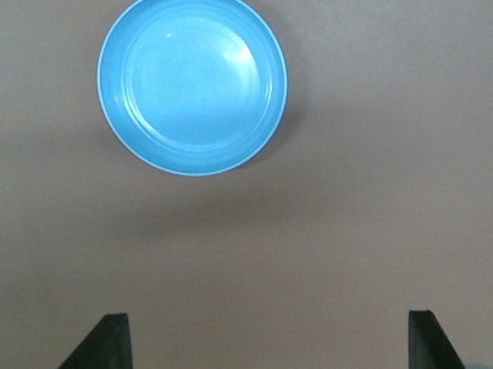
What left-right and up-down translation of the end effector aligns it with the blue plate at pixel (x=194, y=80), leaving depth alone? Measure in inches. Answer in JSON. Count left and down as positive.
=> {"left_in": 4.0, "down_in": -3.5}
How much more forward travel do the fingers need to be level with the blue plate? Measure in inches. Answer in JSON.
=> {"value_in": 14.1}
